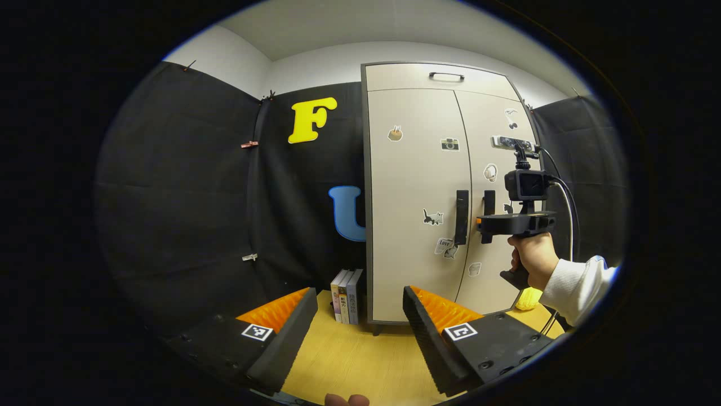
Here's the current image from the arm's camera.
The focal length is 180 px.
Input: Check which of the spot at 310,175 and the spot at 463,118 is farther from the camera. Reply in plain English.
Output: The spot at 310,175.
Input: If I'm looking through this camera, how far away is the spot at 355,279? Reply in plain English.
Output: The camera is 65.4 centimetres from the spot at 355,279.
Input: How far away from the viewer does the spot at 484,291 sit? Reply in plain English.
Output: About 39.8 centimetres.
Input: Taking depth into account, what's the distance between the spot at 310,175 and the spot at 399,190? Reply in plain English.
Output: They're about 61.8 centimetres apart.
